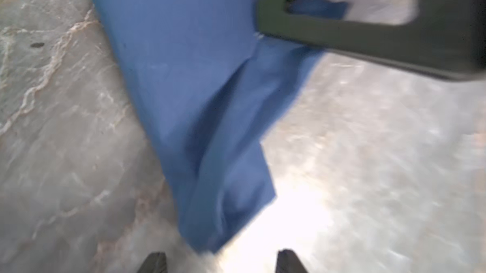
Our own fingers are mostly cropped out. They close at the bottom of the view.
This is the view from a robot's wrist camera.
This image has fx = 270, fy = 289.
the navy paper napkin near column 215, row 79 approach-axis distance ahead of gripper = 2.4 inches
